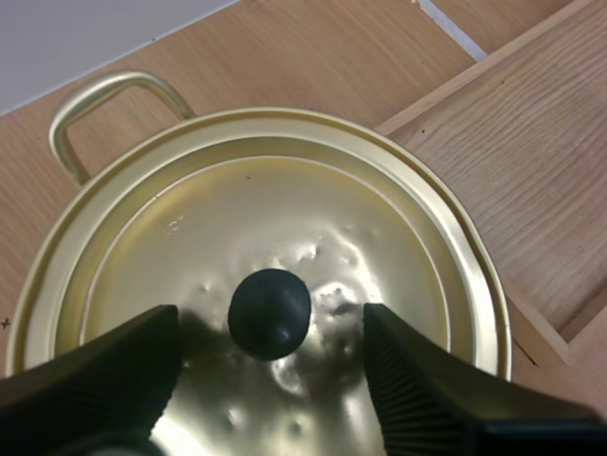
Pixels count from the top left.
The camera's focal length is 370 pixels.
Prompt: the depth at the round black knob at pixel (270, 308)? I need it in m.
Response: 0.10

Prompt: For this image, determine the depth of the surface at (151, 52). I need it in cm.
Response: 25

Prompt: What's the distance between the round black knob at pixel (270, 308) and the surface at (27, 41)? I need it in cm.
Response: 26

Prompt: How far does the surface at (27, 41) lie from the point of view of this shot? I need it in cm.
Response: 24

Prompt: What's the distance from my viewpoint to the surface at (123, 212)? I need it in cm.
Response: 14

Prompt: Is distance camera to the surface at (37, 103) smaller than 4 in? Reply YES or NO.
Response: NO.

